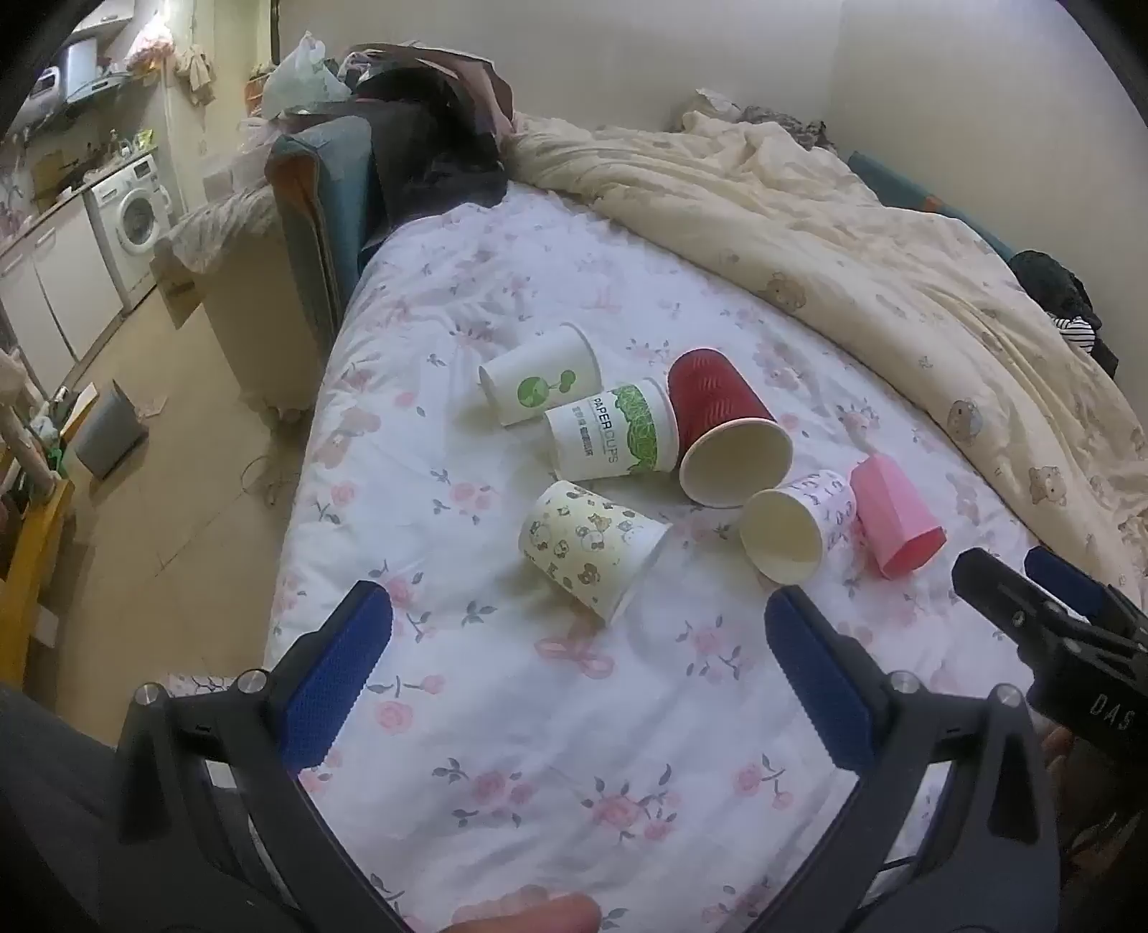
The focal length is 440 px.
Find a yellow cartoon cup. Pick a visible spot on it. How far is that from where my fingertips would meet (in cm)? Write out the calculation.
Where the fingertips would meet: at (576, 576), depth ≈ 13.1 cm
Yellow cartoon cup: at (593, 548), depth ≈ 22.9 cm
Forward = object depth - fingertip depth = 22.9 - 13.1 = 9.8 cm
Right of the fingertips ≈ 0.9 cm
Down from the fingertips ≈ 1.1 cm
Straight-line distance = √(forward² + right² + down²) = √(9.8² + 0.9² + 1.1²) = 9.9 cm
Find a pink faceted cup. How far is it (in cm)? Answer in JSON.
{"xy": [897, 521], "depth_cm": 27.6}
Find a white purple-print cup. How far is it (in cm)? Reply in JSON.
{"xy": [804, 523], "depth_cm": 25.4}
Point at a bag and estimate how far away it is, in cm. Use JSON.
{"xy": [431, 143], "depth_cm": 77.7}
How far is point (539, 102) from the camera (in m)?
1.115
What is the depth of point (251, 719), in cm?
5.0
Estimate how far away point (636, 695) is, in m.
0.230
